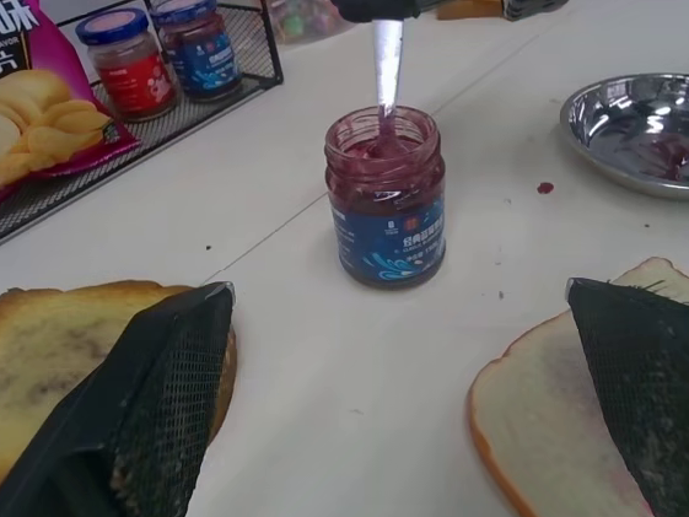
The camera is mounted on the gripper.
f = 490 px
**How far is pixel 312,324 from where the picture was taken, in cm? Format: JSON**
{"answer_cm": 24.5}

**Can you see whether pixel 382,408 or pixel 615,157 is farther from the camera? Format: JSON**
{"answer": "pixel 615,157"}

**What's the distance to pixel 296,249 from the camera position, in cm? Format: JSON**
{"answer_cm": 28.9}

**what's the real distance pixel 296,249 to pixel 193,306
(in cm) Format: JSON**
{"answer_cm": 20.6}

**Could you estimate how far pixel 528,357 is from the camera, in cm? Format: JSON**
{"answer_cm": 19.8}

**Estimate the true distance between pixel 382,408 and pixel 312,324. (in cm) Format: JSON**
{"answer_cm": 5.9}

